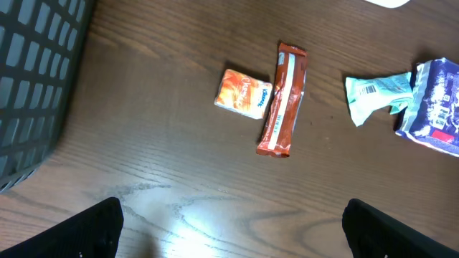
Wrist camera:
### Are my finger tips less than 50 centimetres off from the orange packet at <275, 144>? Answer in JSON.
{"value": true}

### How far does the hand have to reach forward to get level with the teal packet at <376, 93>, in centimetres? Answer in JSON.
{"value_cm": 28}

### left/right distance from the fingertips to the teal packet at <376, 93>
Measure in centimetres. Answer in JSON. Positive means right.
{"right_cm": 23}

